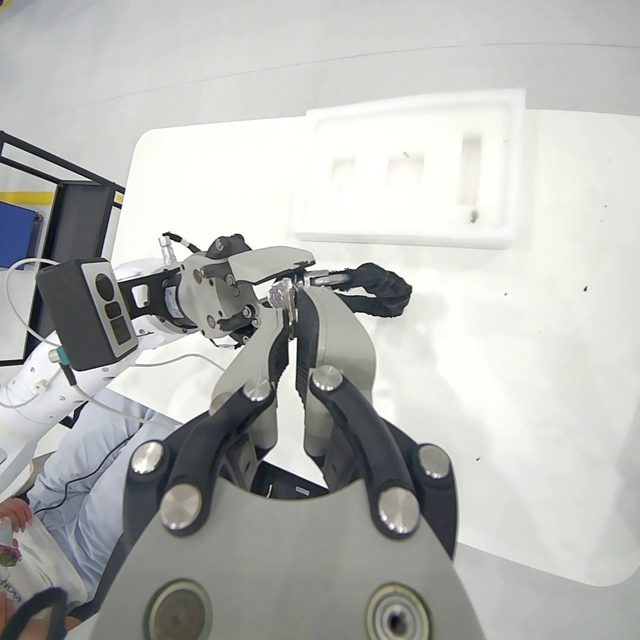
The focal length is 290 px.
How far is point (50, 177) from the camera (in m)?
1.025
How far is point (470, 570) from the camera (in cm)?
85.4
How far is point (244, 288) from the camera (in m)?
0.249
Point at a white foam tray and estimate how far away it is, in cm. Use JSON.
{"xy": [419, 170], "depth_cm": 39.8}
